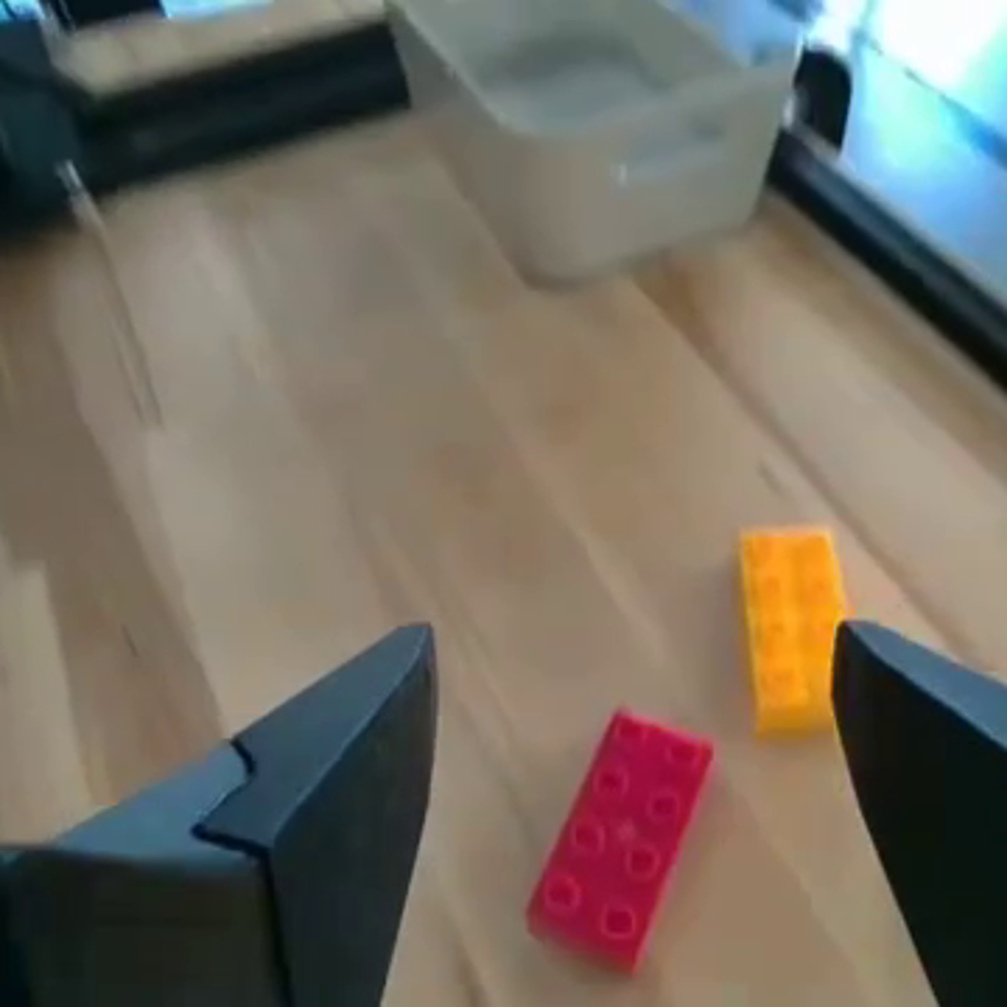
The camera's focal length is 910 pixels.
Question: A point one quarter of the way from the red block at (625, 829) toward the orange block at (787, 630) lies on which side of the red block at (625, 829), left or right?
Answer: right

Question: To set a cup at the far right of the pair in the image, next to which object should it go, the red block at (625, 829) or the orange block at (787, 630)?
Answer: the orange block

